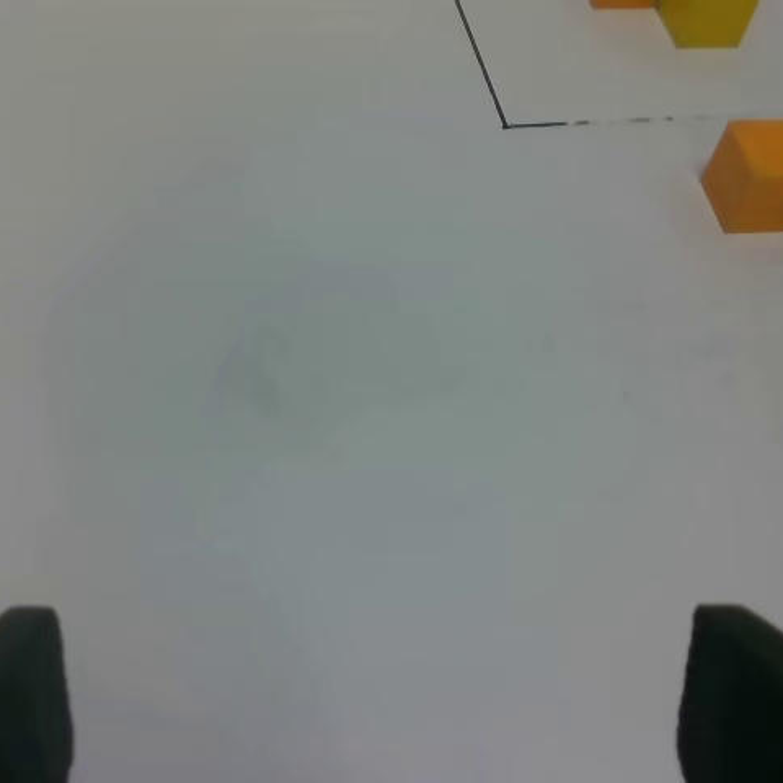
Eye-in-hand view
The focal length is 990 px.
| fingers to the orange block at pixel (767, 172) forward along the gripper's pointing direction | 0.367 meters |
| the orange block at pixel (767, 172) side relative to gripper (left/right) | right |
